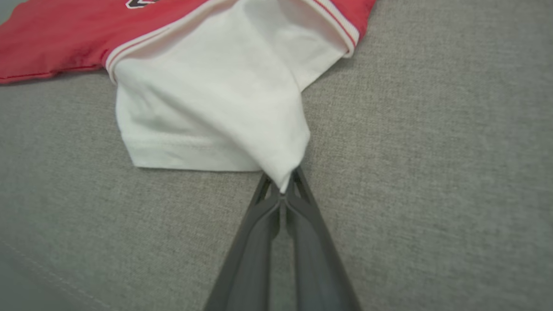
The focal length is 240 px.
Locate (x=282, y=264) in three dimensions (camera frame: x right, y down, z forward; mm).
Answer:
(2, 42, 92)

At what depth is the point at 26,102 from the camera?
164mm

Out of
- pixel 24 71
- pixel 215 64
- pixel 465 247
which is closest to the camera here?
pixel 465 247

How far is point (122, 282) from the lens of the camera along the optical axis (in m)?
0.10

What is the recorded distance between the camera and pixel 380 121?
10.6cm

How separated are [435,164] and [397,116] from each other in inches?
1.02

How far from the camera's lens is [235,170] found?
0.362ft

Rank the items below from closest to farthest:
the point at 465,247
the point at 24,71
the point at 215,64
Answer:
the point at 465,247 → the point at 215,64 → the point at 24,71

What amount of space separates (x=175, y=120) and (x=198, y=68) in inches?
1.18

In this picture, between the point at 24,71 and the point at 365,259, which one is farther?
the point at 24,71

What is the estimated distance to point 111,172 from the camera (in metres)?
0.12

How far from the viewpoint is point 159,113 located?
112mm

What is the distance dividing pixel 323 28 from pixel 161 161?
0.343ft

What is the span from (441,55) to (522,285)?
0.331ft

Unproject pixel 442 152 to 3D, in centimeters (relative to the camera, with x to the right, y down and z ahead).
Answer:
(6.7, -0.1, 9.5)

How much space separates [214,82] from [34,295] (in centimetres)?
13.4

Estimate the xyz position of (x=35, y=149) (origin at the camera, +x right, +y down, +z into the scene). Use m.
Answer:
(-0.154, -0.003, 0.142)

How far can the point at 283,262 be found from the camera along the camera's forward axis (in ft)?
0.30

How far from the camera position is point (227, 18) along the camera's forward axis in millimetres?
115

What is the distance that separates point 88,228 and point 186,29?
0.11m

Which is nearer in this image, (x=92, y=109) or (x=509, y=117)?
(x=509, y=117)

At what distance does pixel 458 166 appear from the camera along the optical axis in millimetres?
92
